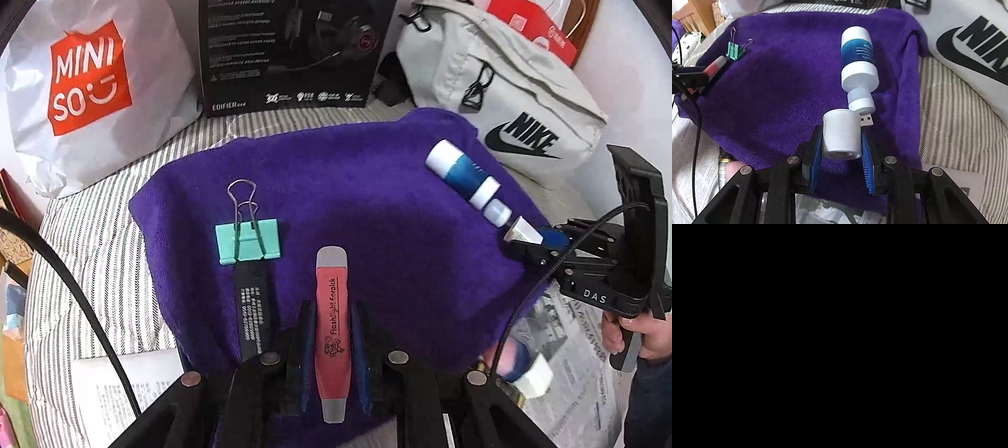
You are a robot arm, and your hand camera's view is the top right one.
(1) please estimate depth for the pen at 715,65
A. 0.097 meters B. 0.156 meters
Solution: B.
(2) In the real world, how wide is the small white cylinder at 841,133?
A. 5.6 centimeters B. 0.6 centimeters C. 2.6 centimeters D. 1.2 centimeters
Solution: C.
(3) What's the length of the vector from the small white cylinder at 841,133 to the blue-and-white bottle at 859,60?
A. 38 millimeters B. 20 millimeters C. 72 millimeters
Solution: C.
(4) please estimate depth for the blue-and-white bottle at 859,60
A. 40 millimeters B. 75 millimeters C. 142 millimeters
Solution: C.
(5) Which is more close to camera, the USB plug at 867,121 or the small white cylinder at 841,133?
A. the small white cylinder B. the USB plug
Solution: A.
